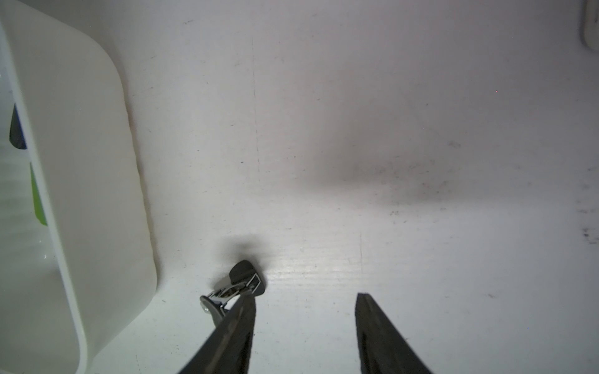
Verify: the spot at (546, 253) has smaller depth from the camera than the spot at (142, 19).
Yes.

What is the true 3D distance from the spot at (279, 210) to the spot at (68, 286)? [centimeters]
12.8 centimetres.

For this image, determine the depth of the spot at (68, 286). [centimeters]
12.0 centimetres.

